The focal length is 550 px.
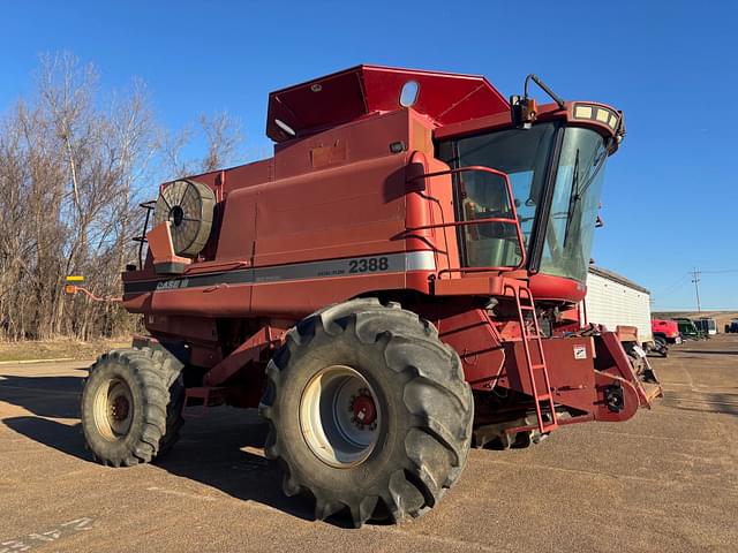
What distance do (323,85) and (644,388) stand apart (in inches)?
168

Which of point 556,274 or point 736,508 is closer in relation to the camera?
point 736,508

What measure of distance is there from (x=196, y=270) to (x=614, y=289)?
23.9 meters

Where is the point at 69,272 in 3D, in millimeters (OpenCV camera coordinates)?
(-14164, -191, 26219)

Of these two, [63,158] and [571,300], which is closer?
[571,300]

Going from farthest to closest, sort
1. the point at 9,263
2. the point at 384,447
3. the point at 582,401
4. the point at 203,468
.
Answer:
the point at 9,263 > the point at 203,468 > the point at 582,401 > the point at 384,447

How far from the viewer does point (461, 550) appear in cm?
328

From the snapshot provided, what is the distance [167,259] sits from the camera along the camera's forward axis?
6.50 metres

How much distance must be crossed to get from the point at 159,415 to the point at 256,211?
2.26m

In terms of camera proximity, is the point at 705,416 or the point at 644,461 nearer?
the point at 644,461

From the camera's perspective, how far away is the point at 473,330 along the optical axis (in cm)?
464

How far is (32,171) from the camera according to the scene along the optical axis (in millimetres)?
26031

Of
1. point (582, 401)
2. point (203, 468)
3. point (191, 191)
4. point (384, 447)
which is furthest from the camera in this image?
point (191, 191)

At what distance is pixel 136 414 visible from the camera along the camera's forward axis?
541 cm

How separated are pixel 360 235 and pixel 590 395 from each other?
2319mm

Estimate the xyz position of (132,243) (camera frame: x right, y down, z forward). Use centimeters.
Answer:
(-1206, -167, 2819)

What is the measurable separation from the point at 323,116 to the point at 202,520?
4.08 meters

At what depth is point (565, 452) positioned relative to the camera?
6.13m

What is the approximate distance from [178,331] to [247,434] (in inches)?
66.4

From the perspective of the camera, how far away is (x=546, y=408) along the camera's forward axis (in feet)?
16.2

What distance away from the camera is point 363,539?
3.46m

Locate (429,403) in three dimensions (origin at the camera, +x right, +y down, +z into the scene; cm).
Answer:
(38, 80, 349)

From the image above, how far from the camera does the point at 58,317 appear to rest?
86.3ft
